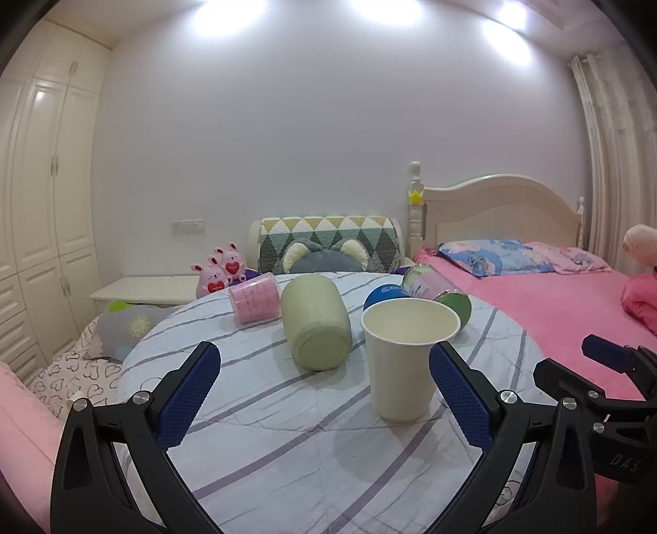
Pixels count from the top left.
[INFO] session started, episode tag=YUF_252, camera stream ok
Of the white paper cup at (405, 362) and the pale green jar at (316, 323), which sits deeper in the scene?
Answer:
The pale green jar
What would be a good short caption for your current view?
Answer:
Gripper over cups in a bedroom
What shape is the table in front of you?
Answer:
round
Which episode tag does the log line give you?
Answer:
YUF_252
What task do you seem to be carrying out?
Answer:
I seem to be reaching toward the cups and containers on the table, perhaps to pick one up.
